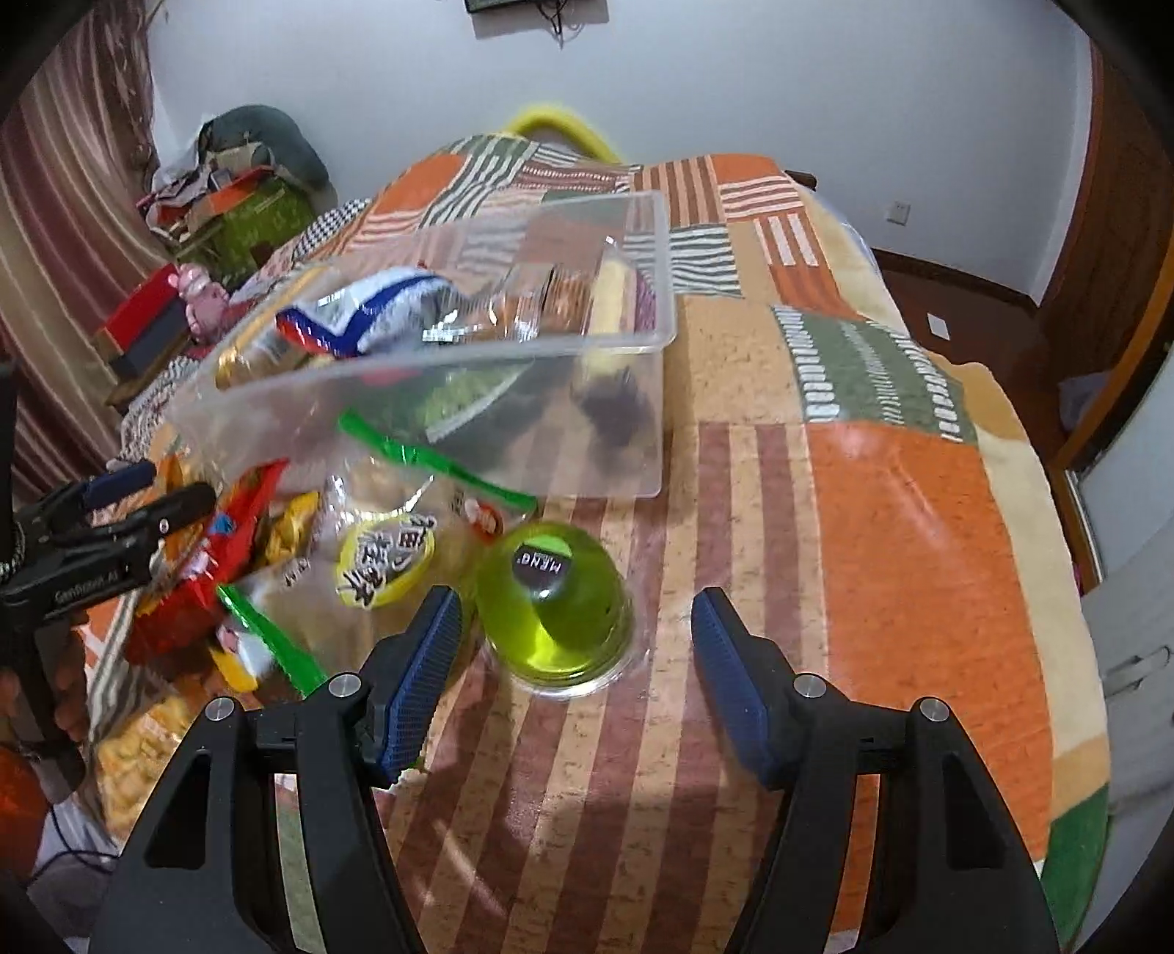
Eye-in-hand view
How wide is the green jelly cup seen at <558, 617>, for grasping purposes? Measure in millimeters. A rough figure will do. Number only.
44
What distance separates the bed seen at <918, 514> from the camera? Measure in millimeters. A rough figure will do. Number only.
136
